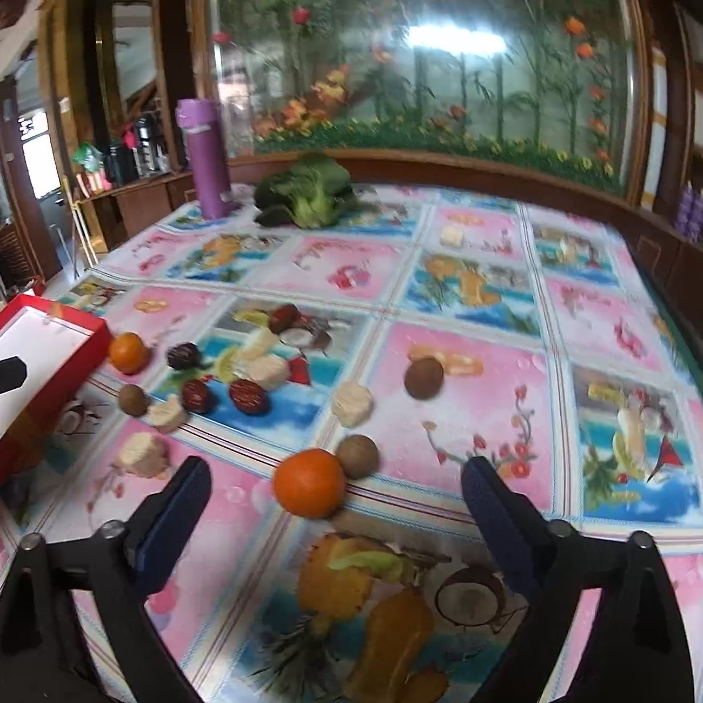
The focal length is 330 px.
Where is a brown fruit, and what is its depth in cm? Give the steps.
Pixel: (358, 457)
Endpoints: (348, 435), (368, 476)
Size in the image = sqrt((368 - 348)^2 + (476 - 435)^2) = 46 px
Physical size: about 2.3 cm
Distance from the camera = focal length * physical size / size in the image = 330 * 2.3 / 46 = 16.5 cm
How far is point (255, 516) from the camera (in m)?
0.151
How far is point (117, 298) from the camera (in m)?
0.333
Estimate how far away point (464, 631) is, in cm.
10.2
